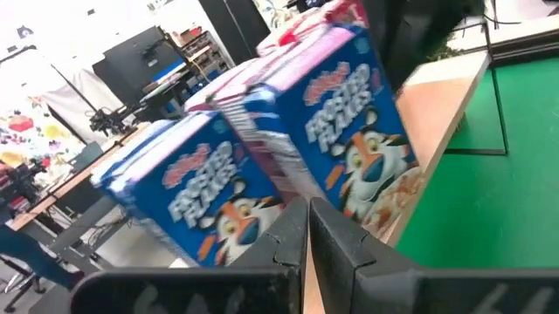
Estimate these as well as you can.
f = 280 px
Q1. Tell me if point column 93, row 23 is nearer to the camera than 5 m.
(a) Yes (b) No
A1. a

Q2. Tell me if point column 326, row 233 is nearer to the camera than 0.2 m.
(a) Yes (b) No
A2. a

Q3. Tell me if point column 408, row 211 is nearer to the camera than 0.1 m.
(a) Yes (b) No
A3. b

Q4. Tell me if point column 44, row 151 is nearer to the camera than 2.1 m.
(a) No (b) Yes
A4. a

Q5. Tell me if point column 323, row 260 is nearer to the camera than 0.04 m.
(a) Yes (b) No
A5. b

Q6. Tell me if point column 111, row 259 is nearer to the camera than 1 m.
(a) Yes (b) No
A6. b

